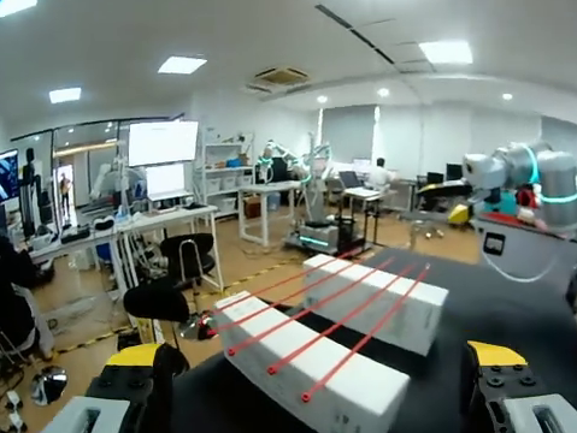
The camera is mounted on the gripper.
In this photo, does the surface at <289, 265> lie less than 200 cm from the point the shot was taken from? Nope.
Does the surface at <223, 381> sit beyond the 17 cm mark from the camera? Yep.
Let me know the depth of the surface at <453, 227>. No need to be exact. 398 cm.
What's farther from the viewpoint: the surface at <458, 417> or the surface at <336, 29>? The surface at <336, 29>.
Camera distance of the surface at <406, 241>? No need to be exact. 337 cm.
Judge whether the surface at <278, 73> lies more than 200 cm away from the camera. Yep.
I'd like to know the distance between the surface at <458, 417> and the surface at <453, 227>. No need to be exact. 469 cm.
